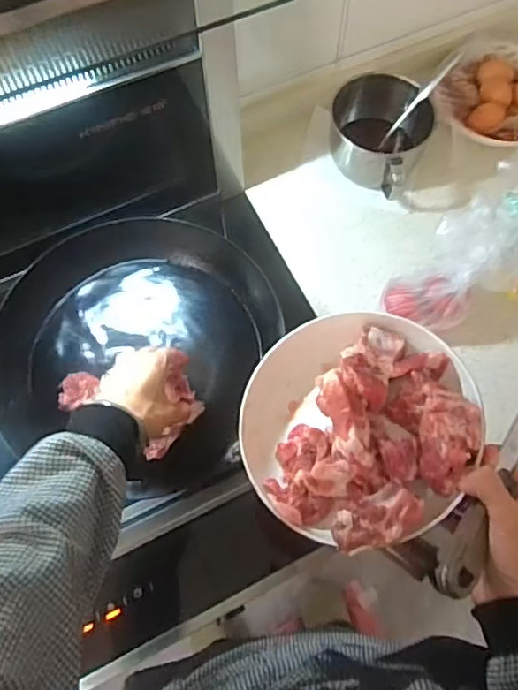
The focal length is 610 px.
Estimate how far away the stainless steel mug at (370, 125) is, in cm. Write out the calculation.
Edge pixels: (386, 74), (387, 198)
Real size ≈ 17.7 cm
Size in pixels = √((387 − 386)² + (198 − 74)²) = 124 px
Depth = focal length × real size ÷ size in pixels = 610 × 17.7 ÷ 124 = 87.1 cm
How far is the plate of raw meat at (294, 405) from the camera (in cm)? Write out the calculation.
Edge pixels: (238, 429), (486, 429)
Real size ≈ 20.9 cm
Size in pixels = 486 − 238 = 248 px
Depth = focal length × real size ÷ size in pixels = 610 × 20.9 ÷ 248 = 51.4 cm
